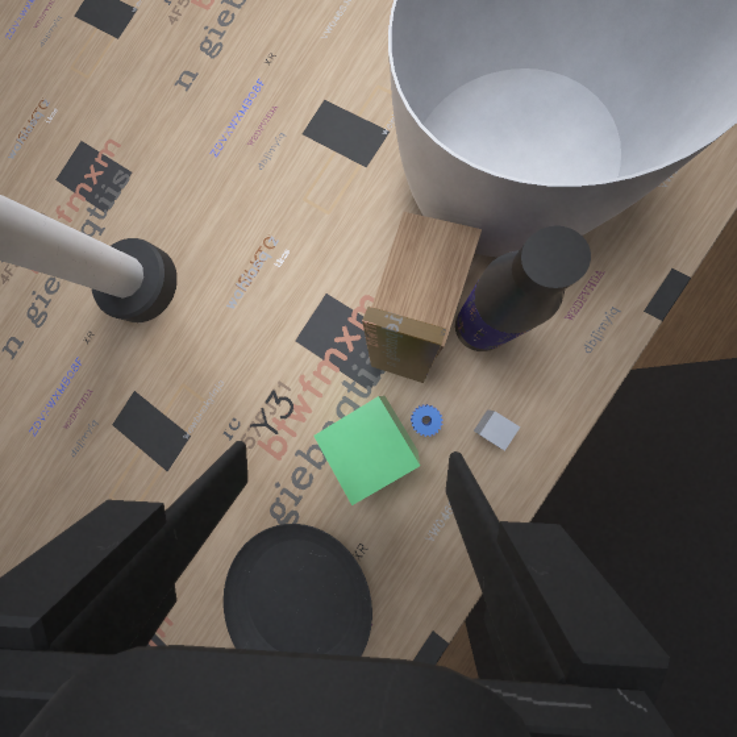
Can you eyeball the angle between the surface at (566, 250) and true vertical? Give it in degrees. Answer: 90 degrees
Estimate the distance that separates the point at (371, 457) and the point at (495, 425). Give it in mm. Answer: 107 millimeters
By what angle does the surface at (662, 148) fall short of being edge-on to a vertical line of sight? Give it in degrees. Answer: 9 degrees
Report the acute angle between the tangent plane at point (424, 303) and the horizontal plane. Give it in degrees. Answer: 0 degrees
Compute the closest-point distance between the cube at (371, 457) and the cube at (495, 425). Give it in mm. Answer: 54 millimeters
